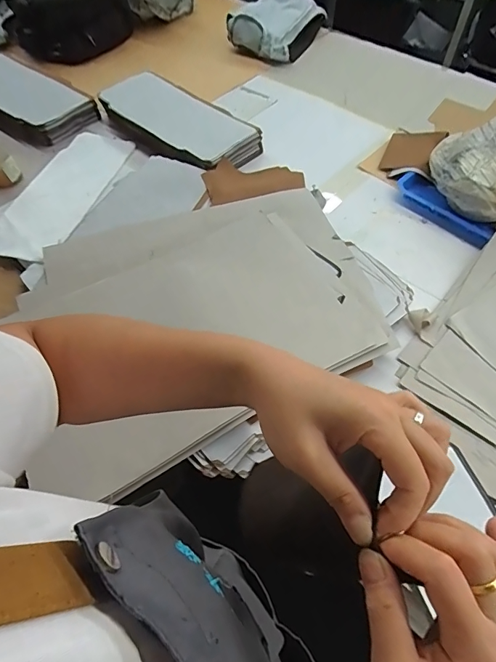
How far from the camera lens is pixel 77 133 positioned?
97.9 cm

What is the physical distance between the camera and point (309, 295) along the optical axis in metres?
0.697

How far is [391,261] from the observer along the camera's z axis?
31.24 inches

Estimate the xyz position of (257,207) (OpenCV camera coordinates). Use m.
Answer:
(0.018, -0.239, 0.805)

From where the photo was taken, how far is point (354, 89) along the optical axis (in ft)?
3.699

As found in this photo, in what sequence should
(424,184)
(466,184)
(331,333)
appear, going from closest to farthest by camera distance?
(331,333), (466,184), (424,184)

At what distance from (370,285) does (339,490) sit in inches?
21.48

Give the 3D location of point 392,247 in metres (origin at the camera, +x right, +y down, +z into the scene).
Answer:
(0.281, -0.162, 0.809)

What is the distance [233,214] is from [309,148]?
27.4 centimetres

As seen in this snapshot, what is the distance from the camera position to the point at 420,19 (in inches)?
67.63

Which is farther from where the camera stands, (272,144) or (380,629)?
(272,144)

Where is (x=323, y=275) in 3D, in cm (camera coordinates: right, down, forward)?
(13.0, -9.7, 71.8)

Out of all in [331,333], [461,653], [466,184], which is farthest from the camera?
[466,184]

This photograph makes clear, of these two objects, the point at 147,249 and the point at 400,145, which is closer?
the point at 147,249

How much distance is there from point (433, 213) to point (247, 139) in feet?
1.369

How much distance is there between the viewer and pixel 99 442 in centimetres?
56.2

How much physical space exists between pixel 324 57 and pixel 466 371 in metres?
0.951

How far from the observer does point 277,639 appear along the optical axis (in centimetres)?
41.9

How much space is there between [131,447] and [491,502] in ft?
1.628

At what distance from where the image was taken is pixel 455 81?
3.490 ft

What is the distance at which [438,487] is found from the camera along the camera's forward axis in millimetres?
212

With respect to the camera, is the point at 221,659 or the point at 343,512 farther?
the point at 343,512

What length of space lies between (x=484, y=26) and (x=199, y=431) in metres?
1.554
